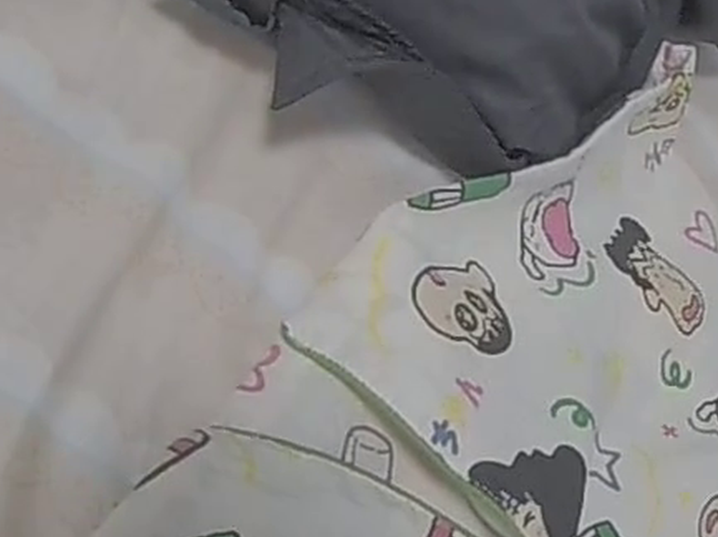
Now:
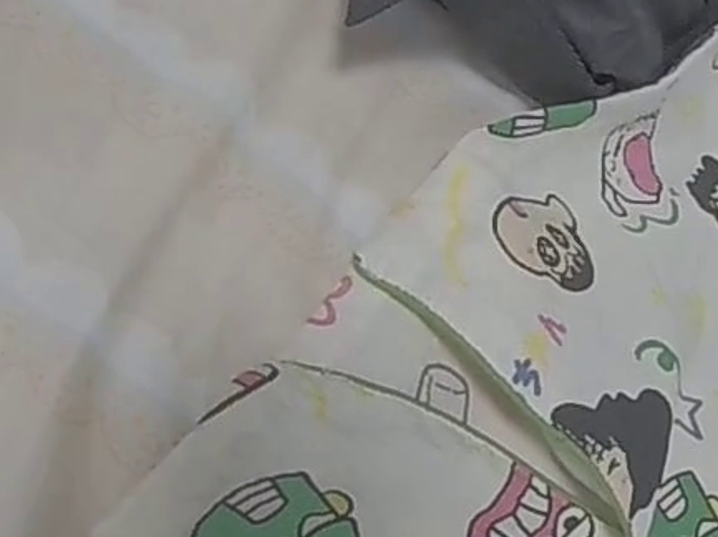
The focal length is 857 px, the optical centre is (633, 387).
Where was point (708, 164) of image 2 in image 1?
[626, 226]
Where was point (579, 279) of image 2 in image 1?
[496, 342]
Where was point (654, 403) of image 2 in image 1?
[569, 458]
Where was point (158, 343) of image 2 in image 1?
[98, 411]
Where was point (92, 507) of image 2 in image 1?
out of view
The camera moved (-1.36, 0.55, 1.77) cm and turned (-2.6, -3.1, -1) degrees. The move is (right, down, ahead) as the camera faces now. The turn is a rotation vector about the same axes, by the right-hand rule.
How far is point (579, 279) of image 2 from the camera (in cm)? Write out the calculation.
In image 1: (496, 342)
Lens distortion: small
With the camera's turn undone = (496, 342) rotated by (2.6, 3.1, 1) degrees = (544, 301)
Shift in x = 544 - 579 = -35 px
Pixels from centre = 544 - 633 = -89 px
Depth = (focal length × move right - pixels from centre × move ahead) / shift = (857 × (-1.36) - (-89) × 1.77) / (-35) = (-1165.52 - (-157.53)) / (-35) = -1007.99 / (-35) = 28.8 cm
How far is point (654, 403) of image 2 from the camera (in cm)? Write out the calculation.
In image 1: (569, 458)
Lens distortion: small
With the camera's turn undone = (569, 458) rotated by (2.6, 3.1, 1) degrees = (615, 418)
Shift in x = 615 - 654 = -39 px
Pixels from centre = 615 - 633 = -18 px
Depth = (focal length × move right - pixels from centre × move ahead) / shift = (857 × (-1.36) - (-18) × 1.77) / (-39) = (-1165.52 - (-31.86)) / (-39) = -1133.66 / (-39) = 29.1 cm
